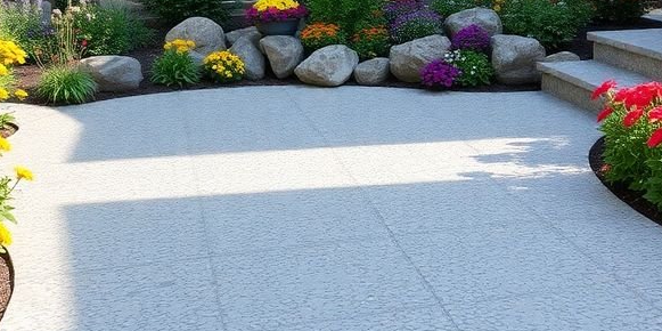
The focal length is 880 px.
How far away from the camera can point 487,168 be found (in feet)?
17.8

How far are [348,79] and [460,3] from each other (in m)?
1.84

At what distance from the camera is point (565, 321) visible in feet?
11.1

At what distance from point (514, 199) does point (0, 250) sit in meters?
2.64

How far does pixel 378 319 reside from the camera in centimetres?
348

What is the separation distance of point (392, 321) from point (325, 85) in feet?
15.9

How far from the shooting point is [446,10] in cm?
925

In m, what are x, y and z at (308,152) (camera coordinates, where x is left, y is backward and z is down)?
(0.15, -5.92, -0.09)

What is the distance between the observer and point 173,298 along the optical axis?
376cm

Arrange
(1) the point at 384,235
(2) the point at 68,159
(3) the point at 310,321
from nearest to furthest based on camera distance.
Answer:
(3) the point at 310,321 < (1) the point at 384,235 < (2) the point at 68,159

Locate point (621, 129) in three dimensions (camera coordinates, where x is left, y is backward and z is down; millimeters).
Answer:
(-1625, -4810, -200)

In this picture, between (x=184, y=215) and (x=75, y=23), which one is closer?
(x=184, y=215)

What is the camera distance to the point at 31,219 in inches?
188

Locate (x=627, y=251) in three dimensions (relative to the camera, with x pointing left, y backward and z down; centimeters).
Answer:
(-140, -407, 41)

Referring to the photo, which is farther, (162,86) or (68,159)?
(162,86)

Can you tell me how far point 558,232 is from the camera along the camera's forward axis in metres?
4.33

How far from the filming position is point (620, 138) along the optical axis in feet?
15.7

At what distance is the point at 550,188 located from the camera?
4.99m

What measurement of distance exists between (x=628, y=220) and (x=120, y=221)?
265 cm

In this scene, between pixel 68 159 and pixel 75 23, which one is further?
pixel 75 23

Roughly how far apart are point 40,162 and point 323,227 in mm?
2312

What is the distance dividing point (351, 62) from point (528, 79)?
165 centimetres

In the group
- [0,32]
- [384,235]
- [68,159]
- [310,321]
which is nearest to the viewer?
[310,321]
